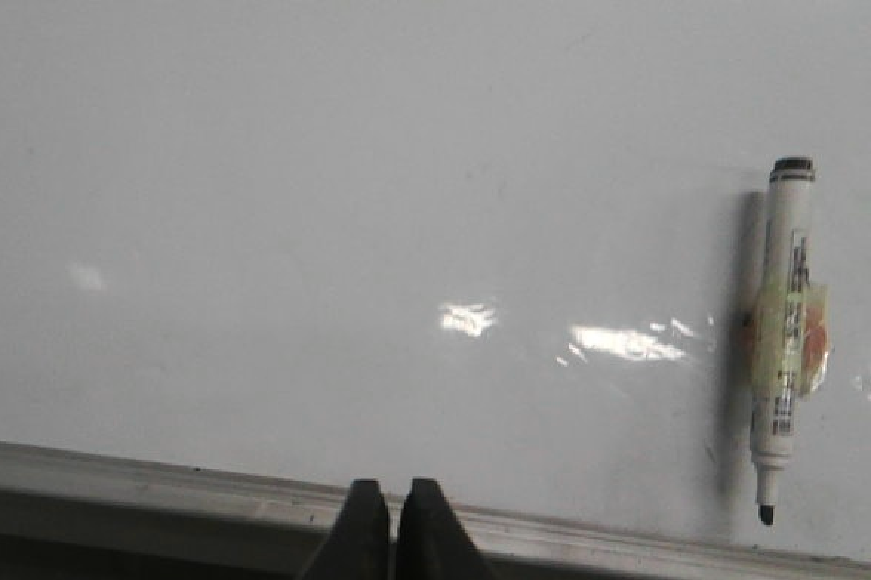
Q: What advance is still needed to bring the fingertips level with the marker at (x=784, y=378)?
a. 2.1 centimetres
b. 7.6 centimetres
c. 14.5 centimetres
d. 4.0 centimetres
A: c
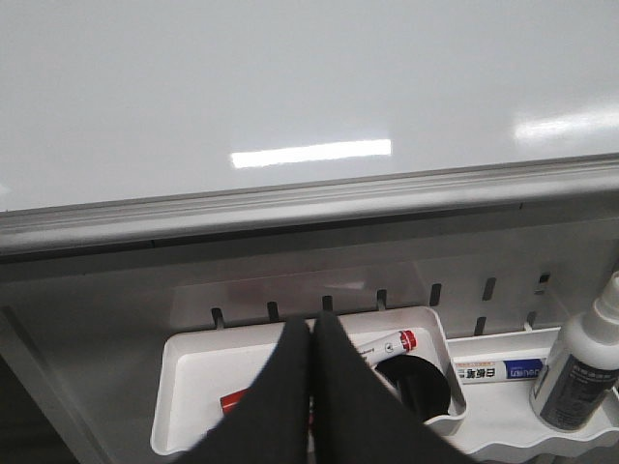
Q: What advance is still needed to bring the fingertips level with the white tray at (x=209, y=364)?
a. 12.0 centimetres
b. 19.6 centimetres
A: b
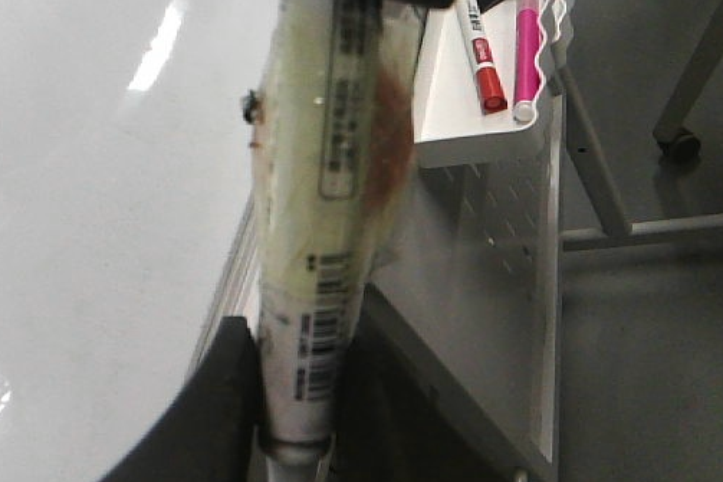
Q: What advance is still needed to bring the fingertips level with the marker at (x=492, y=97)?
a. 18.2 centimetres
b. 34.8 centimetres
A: b
